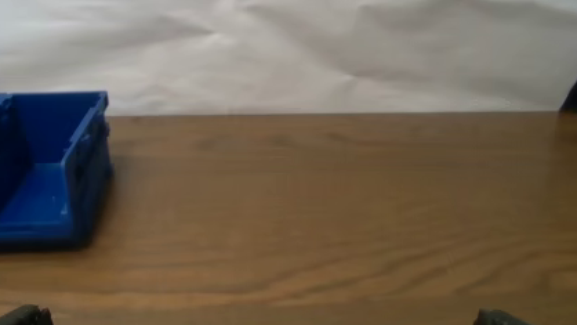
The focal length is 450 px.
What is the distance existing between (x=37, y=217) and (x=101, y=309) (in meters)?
0.137

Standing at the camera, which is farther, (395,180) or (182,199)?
(395,180)

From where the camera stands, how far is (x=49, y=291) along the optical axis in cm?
32.3

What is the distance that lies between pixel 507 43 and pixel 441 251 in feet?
1.202

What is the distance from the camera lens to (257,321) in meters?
0.311

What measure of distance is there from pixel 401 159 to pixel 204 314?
1.019 ft

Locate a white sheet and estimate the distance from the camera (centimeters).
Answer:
(283, 3), 55.2 centimeters

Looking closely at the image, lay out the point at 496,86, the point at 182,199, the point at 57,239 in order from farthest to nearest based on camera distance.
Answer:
1. the point at 496,86
2. the point at 182,199
3. the point at 57,239

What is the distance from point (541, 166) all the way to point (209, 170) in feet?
1.261

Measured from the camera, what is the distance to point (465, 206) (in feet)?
1.486

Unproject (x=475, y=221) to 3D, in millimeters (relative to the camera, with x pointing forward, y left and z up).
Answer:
(433, -176, -56)

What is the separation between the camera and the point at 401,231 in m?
0.413

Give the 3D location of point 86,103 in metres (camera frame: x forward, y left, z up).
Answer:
(0.448, 0.205, 0.060)

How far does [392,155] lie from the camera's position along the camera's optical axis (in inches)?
21.26

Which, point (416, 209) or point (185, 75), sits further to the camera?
point (185, 75)

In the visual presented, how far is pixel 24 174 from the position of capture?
0.453 metres

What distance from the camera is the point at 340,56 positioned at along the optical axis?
23.51 inches

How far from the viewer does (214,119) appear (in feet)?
1.990
